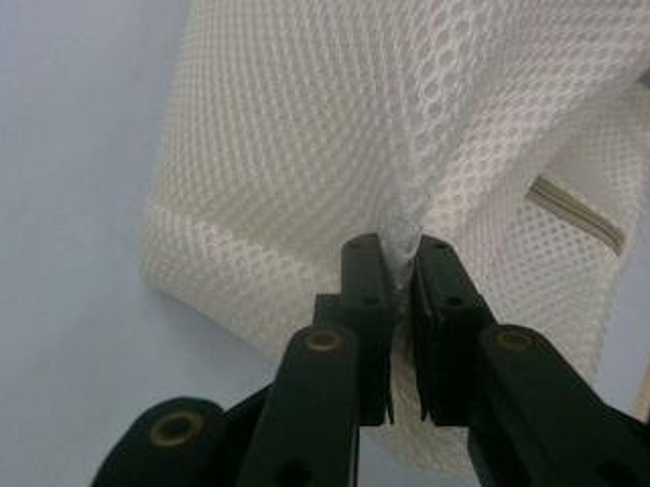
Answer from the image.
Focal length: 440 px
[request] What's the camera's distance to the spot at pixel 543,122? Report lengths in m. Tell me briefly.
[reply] Depth: 0.13 m.
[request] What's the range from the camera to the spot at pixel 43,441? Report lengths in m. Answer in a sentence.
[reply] The camera is 0.15 m from the spot at pixel 43,441.
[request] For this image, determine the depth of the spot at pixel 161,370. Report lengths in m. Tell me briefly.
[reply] Looks like 0.17 m.
